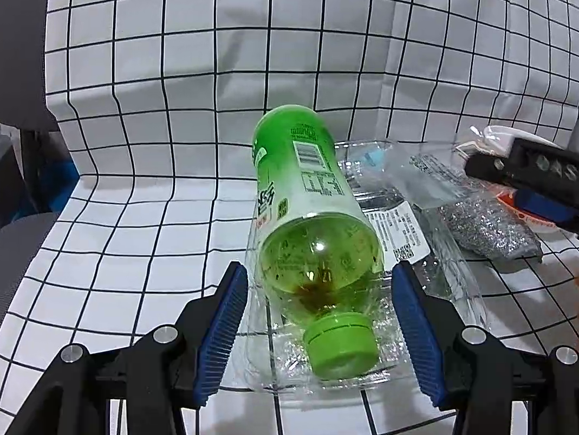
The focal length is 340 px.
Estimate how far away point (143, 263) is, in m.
0.237
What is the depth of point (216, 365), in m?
0.077
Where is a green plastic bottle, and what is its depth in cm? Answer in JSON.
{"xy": [318, 270], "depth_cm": 15.8}
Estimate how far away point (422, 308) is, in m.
0.090
